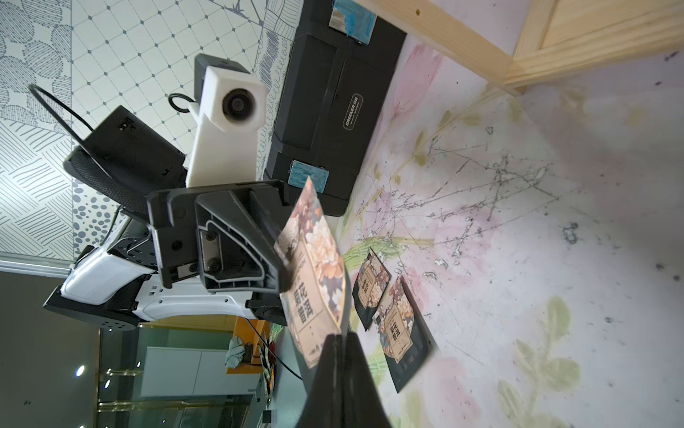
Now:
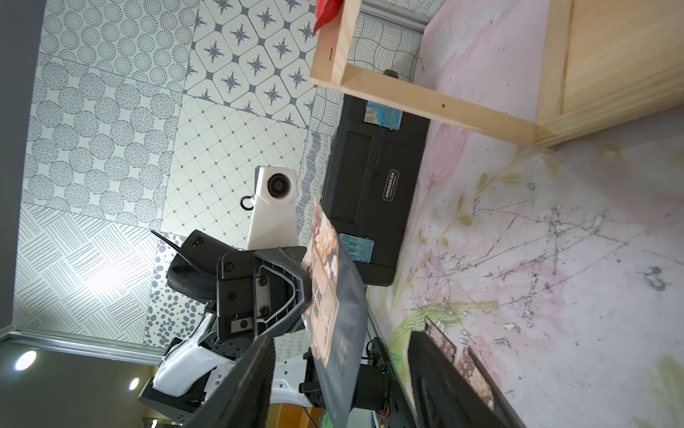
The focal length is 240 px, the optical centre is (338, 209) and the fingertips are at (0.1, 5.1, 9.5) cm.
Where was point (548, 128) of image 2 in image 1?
[522, 65]
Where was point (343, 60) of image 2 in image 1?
out of view
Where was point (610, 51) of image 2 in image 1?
out of view
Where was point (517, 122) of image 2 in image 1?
[494, 52]
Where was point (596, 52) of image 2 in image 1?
out of view
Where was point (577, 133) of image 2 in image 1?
[549, 75]
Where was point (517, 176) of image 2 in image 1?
[478, 118]
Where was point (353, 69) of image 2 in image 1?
out of view
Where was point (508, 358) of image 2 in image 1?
[432, 288]
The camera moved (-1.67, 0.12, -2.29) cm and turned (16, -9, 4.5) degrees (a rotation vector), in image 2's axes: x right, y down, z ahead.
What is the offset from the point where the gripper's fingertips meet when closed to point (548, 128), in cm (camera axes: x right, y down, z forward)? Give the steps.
Match in image 1: (522, 65)
Lens distortion: small, but non-square pixels can throw off triangulation
Estimated depth ≈ 20.6 cm
Right of the camera ≈ 18.1 cm
Down from the camera ≈ -6.5 cm
From the fingertips = (right, down, depth) - fingertips = (18.1, -6.5, 20.6) - (0.1, 5.1, 9.5) = (18.0, -11.6, 11.1) cm
Is that point where the fingertips would close? no
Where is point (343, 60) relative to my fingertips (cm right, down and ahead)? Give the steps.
Match in image 1: out of view, so can't triangulate
Estimated depth ≈ 16.1 cm
Right of the camera ≈ 0.3 cm
Down from the camera ≈ -9.4 cm
From the fingertips = (right, down, depth) - fingertips = (0.3, -9.4, 16.1) - (0.1, 5.1, 9.5) = (0.2, -14.5, 6.6) cm
Is that point where the fingertips would close? no
